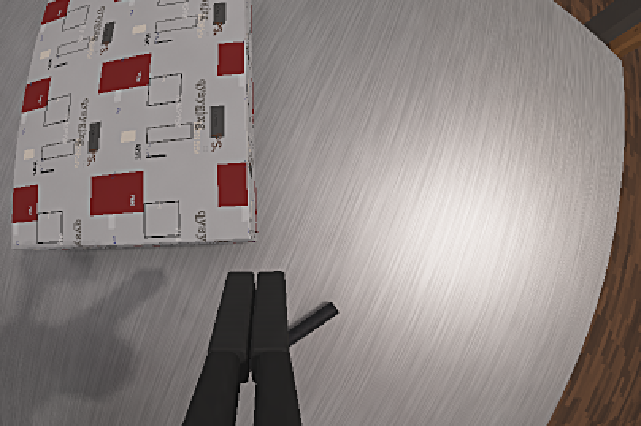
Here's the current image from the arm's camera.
The point at [532, 376] vs. the point at [197, 363] — which is nearer the gripper? -> the point at [197, 363]
With respect to the gripper, is the box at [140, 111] located on the left or on the right? -> left
do i go right to grab the point at [533, 157]? -> yes
